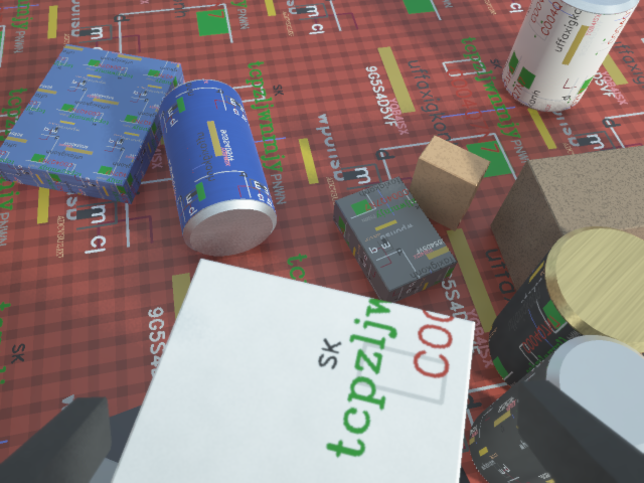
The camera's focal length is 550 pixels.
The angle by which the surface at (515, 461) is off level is 90°.
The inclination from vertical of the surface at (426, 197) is 0°.
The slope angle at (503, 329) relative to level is 90°.
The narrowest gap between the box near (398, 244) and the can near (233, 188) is 4.6 cm.
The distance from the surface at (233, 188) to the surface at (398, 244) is 12.1 cm.
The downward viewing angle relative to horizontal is 59°.
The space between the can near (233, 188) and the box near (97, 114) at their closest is 0.9 cm.
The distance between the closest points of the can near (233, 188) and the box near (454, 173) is 10.5 cm.
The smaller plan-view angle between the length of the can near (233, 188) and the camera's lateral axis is 73°.
